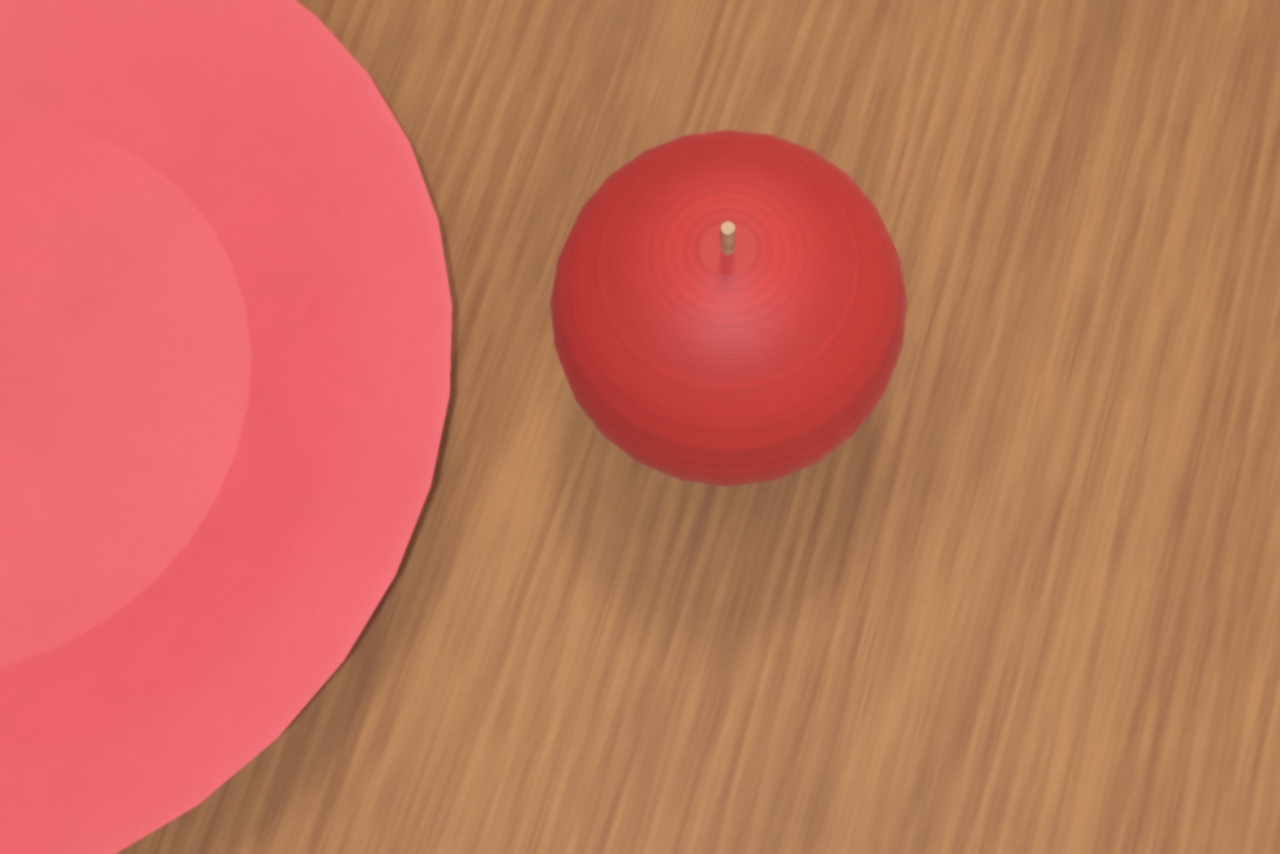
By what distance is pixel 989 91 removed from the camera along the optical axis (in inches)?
14.32

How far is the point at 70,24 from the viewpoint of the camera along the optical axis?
14.49 inches

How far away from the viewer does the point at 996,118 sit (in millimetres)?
362

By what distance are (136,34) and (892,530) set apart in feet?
0.702

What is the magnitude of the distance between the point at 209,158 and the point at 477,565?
4.63 inches

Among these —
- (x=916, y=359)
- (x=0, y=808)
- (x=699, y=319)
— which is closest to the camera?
(x=699, y=319)

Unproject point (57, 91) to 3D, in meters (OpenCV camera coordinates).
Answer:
(-0.141, -0.081, 0.370)

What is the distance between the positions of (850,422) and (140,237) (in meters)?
0.177

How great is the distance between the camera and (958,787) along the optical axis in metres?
0.322

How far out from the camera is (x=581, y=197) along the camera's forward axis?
0.362 metres

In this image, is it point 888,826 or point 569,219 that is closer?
point 888,826

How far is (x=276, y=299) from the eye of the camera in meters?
0.352

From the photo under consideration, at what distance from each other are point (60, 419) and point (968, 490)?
0.207m

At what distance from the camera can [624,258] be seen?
29.0cm

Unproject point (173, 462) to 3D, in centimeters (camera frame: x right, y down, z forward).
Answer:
(-10.6, 0.8, 34.6)

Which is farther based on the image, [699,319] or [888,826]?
[888,826]

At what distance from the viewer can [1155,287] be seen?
0.349 m

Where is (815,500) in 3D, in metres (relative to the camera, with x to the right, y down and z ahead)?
(0.039, 0.016, 0.340)

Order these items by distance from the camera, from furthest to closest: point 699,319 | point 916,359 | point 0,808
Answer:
point 916,359
point 0,808
point 699,319

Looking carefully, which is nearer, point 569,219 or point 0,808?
point 0,808

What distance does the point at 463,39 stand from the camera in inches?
14.76

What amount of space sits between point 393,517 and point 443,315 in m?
0.046

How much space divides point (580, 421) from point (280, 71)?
10.9 cm
